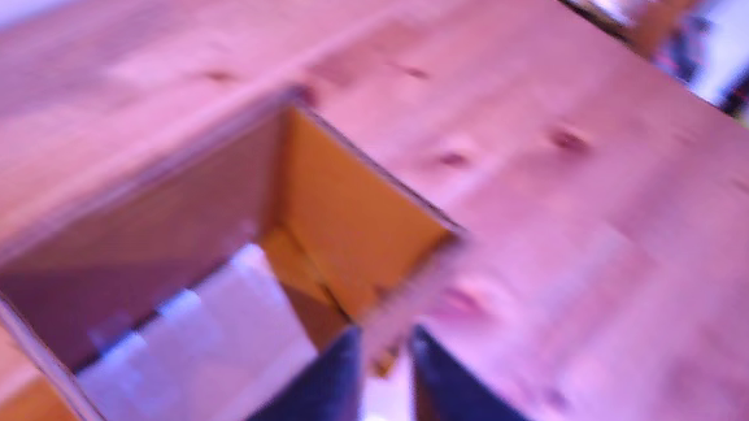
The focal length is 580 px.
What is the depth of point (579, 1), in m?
0.615
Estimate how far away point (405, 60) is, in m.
0.532
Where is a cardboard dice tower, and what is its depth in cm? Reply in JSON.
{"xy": [177, 295], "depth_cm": 35.0}
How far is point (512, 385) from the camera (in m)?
0.382
